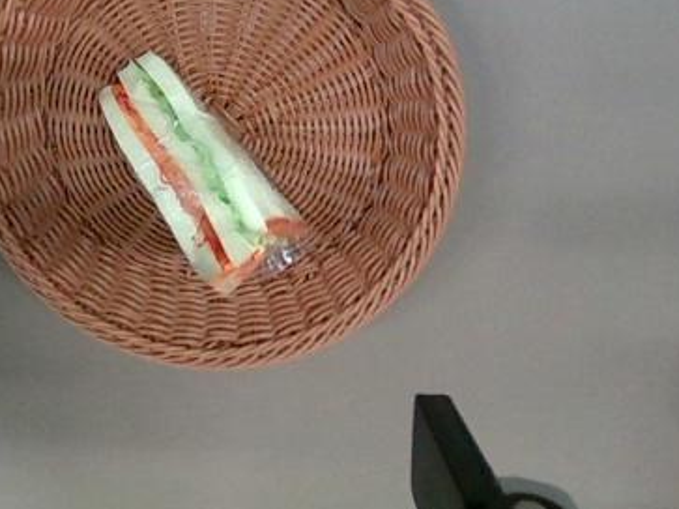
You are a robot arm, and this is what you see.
the basket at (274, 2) distance (gripper tips)	311 mm
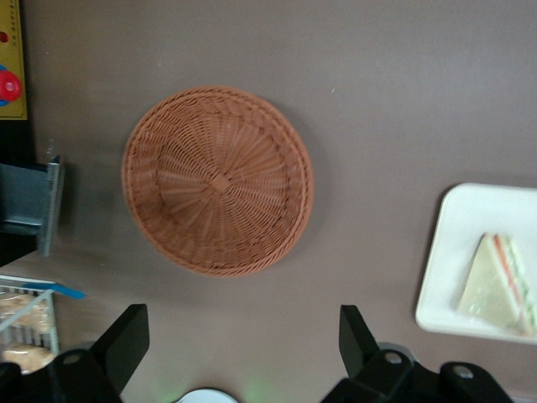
the basket at (219, 175) distance (gripper tips)	377 mm
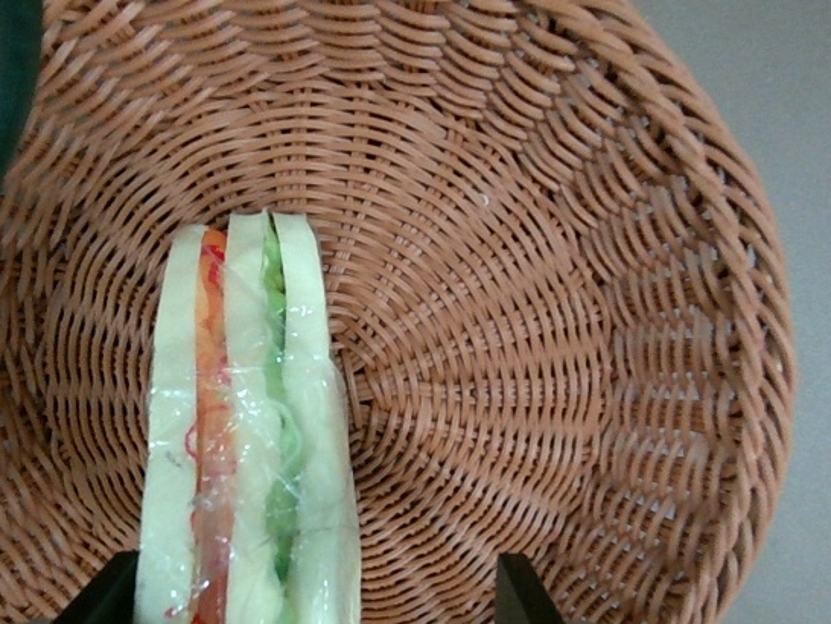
the basket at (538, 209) distance (gripper tips)	138 mm
